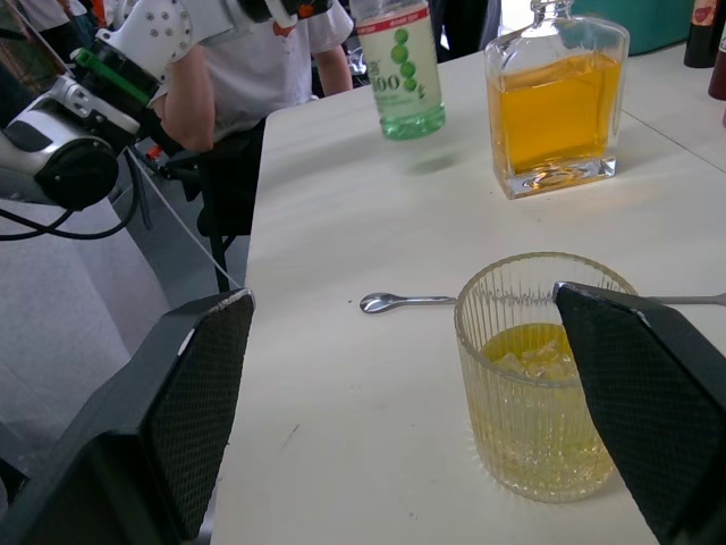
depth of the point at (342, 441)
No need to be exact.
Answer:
around 24cm
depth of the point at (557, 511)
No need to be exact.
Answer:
around 19cm
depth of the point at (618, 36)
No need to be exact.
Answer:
around 30cm
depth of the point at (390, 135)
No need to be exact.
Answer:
around 44cm
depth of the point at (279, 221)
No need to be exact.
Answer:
around 43cm
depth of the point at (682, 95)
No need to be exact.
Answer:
around 43cm
